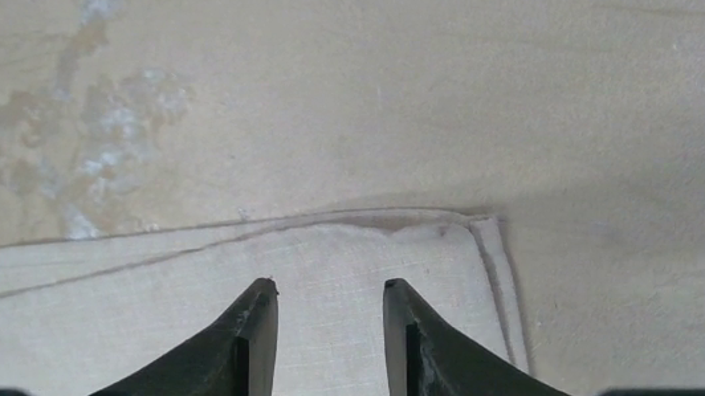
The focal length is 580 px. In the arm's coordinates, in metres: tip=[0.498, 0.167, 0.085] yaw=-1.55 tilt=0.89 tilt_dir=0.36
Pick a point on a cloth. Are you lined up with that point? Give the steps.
Cloth: pixel (45, 319)
Going straight down, the gripper lands at: (403, 258)
Gap right in the picture ≈ -0.181 m
Gap up in the picture ≈ -0.038 m
Picture right, in the arm's axes = (cos(yaw), sin(yaw)) = (cos(-1.55), sin(-1.55)) = (0.021, -1.000)
Picture up, in the arm's axes = (-sin(yaw), cos(yaw)) = (1.000, 0.021)
Move = gap right × picture right + gap up × picture up = -0.181 × (0.021, -1.000) + (-0.038) × (1.000, 0.021) = (-0.042, 0.180) m
Target = tip + move = (0.498, 0.167) + (-0.042, 0.180) = (0.456, 0.347) m
Distance to move = √((-0.042)² + 0.180²) = 0.185 m
Lined up (within 0.02 m)? 0.185 ≥ 0.02, so no
